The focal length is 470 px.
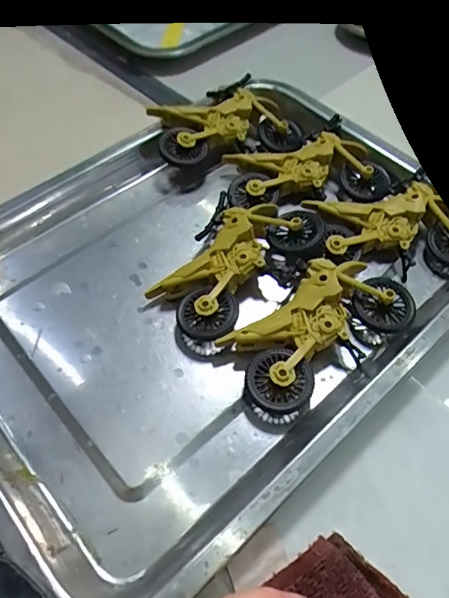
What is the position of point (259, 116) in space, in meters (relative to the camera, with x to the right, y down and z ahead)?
(0.029, -0.153, 0.396)

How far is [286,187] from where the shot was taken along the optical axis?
1.171 feet

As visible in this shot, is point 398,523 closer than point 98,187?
Yes

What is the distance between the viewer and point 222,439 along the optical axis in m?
0.260

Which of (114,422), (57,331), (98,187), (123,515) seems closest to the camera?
(123,515)

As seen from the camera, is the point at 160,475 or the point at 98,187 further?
the point at 98,187

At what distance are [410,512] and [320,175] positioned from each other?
0.230 m

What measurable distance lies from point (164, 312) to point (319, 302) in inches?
3.86

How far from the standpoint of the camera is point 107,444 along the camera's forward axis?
0.840ft

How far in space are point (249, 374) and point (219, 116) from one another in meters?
0.219

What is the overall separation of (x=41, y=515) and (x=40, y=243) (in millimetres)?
178

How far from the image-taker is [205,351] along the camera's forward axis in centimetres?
28.9

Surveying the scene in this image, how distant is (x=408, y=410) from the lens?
272mm

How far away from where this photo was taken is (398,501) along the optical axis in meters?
0.245

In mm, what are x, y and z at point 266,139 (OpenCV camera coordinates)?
(34, -129, 382)

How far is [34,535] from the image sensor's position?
221 millimetres

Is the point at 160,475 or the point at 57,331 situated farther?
the point at 57,331

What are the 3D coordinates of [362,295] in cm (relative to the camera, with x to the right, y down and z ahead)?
(8.7, -0.2, 29.9)

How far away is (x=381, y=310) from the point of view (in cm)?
29.4

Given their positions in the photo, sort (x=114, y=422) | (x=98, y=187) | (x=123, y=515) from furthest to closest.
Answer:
1. (x=98, y=187)
2. (x=114, y=422)
3. (x=123, y=515)

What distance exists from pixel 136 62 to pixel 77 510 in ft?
1.387

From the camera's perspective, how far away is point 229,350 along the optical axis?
0.953 feet

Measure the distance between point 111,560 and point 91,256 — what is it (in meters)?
0.187
